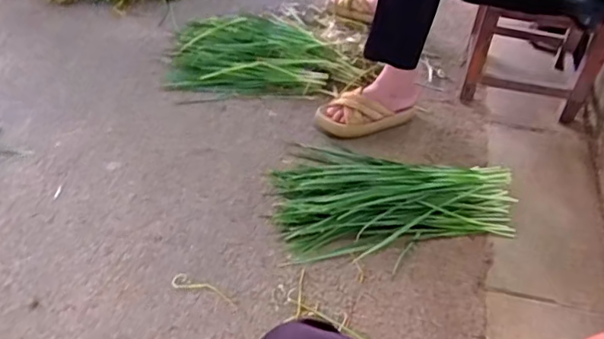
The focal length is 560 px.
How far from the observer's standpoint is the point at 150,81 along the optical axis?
141.8 centimetres

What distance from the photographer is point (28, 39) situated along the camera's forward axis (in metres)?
1.551

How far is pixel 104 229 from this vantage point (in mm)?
1069

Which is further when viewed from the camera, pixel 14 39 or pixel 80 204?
pixel 14 39

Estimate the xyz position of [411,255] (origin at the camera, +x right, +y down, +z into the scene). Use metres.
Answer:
(0.210, 0.163, 1.066)

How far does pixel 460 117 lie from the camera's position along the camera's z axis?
142.0 centimetres

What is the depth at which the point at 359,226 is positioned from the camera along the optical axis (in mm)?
1087

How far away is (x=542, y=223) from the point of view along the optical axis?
1.158 m

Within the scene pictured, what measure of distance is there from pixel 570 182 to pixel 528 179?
104mm

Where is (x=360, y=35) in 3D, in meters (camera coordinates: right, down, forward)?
(0.177, -0.404, 1.679)

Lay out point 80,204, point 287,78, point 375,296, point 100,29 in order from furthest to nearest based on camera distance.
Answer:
point 100,29
point 287,78
point 80,204
point 375,296

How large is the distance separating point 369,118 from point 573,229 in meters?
0.494

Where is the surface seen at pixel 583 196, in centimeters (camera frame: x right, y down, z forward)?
(62.0, 6.0, 123.2)

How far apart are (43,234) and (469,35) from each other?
129.1cm

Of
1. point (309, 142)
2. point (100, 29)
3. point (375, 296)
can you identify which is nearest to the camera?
point (375, 296)

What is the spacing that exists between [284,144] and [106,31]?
0.675 meters

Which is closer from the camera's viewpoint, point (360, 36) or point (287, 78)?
point (287, 78)

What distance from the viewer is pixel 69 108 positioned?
1.333 m

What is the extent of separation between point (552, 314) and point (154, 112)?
0.952 meters

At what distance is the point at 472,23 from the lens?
1.726 meters

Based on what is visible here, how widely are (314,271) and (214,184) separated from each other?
293 millimetres

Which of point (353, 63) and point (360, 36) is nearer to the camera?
point (353, 63)

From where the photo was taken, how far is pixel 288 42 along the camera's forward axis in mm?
1490
